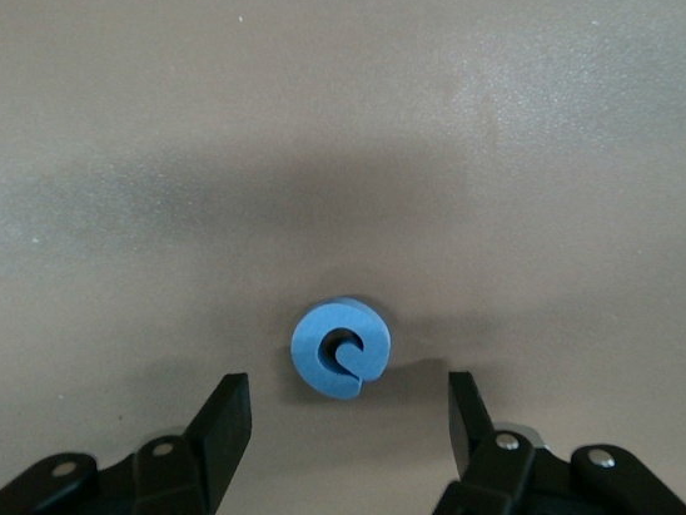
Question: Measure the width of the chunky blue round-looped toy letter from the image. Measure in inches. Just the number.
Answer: 1.3

